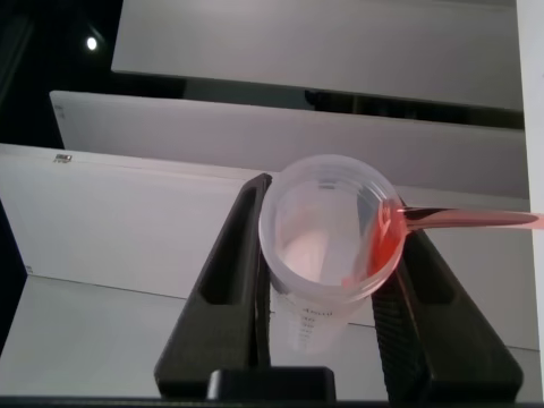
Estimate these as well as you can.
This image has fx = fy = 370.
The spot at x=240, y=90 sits 157 cm from the camera.
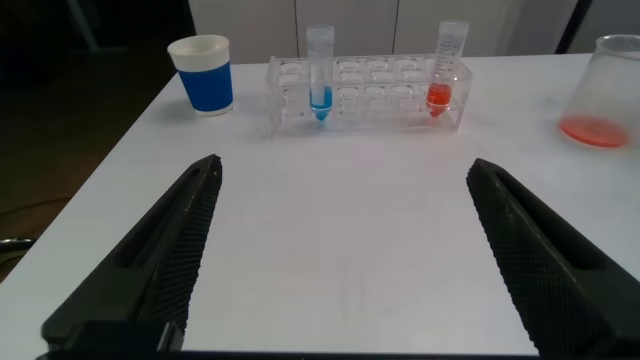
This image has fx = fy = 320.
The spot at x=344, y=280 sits 26 cm from the camera.
